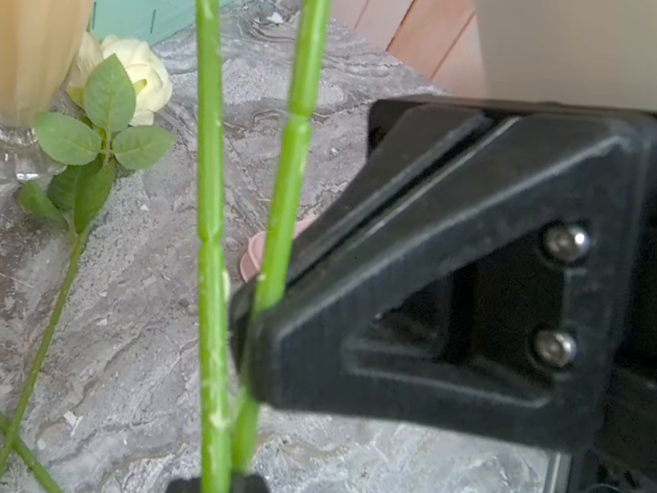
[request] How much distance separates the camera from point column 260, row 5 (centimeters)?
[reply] Around 59.6 centimeters.
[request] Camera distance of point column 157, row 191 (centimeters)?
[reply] Around 40.3 centimeters.
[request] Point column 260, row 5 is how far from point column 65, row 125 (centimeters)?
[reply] Around 32.1 centimeters.
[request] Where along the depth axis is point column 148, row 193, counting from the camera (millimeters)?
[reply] Around 398 millimeters.
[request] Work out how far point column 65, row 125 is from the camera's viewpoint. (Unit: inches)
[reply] Around 13.9 inches.
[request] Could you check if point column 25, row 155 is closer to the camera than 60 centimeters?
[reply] Yep.
